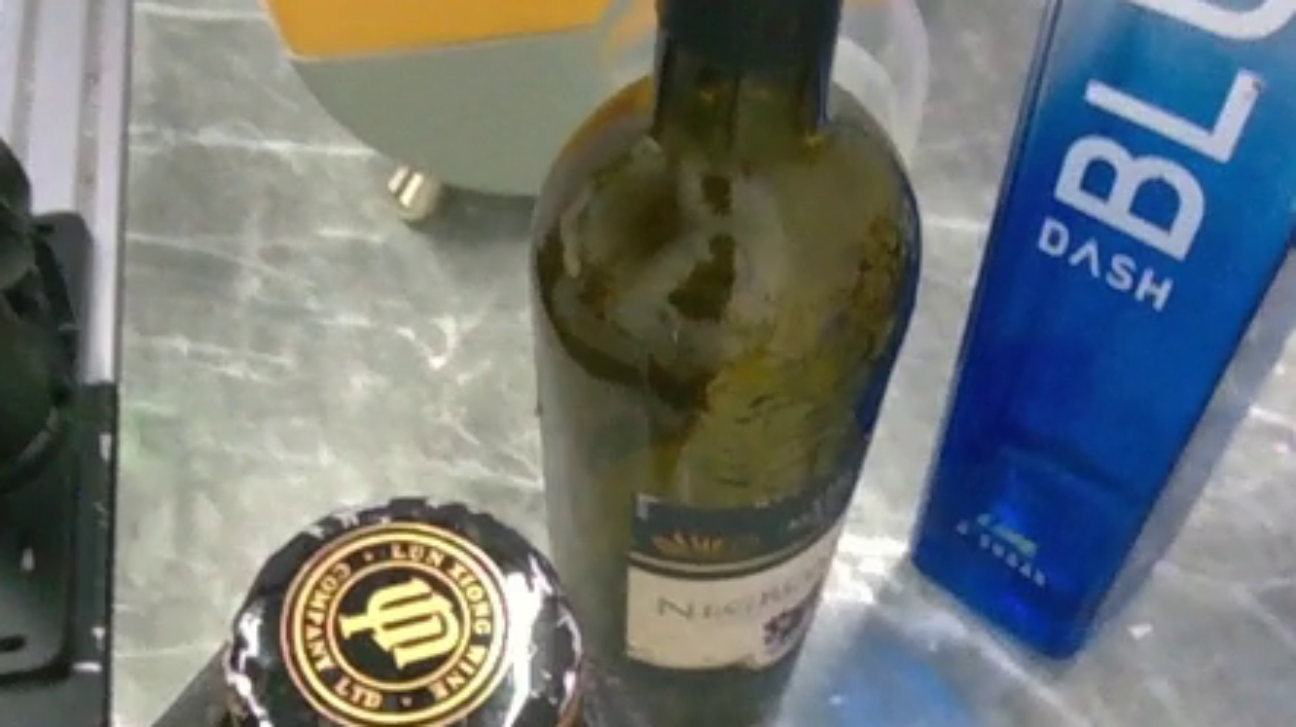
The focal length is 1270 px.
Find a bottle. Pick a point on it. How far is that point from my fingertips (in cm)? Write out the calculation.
Where the fingertips would meet: pixel (440, 676), depth ≈ 14.9 cm
Bottle: pixel (728, 232), depth ≈ 21.7 cm
Forward = object depth - fingertip depth = 21.7 - 14.9 = 6.8 cm
Right of the fingertips ≈ 4.7 cm
Down from the fingertips ≈ -6.7 cm
Distance = sqrt(forward^2 + right^2 + down^2) = sqrt(6.8^2 + 4.7^2 + (-6.7)^2) = 10.6 cm
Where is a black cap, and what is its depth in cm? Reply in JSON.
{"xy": [401, 652], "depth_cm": 10.5}
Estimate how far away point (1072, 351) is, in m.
0.29
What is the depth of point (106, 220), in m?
0.51
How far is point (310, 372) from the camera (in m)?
0.47
